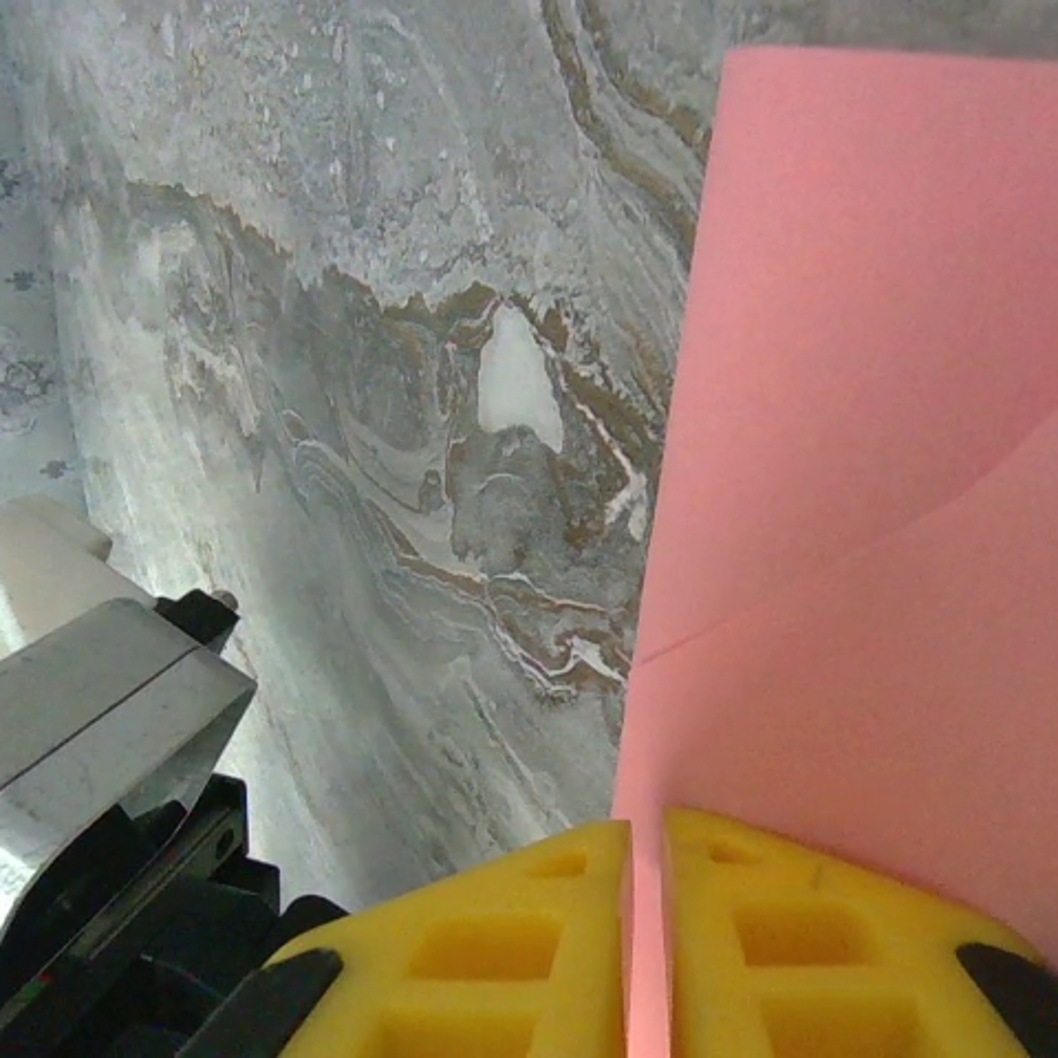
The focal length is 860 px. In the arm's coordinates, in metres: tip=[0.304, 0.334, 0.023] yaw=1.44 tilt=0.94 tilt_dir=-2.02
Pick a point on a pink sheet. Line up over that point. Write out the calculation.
Pink sheet: at (995, 616)
Spot straight below the gripper: (698, 834)
Gap right in the image ≈ 0.036 m
Gap up in the image ≈ 0.034 m
Image right, in the arm's axes = (cos(yaw), sin(yaw)) = (cos(1.44), sin(1.44)) = (0.130, 0.991)
Image up, in the arm's axes = (-sin(yaw), cos(yaw)) = (-0.991, 0.130)
Move = gap right × image right + gap up × image up = 0.036 × (0.130, 0.991) + 0.034 × (-0.991, 0.130) = (-0.029, 0.040) m
New position = tip + move = (0.304, 0.334) + (-0.029, 0.040) = (0.275, 0.374) m
Length of the move = √((-0.029)² + 0.040²) = 0.049 m
Lined up already (within 0.02 m)? 0.049 ≥ 0.02, so no
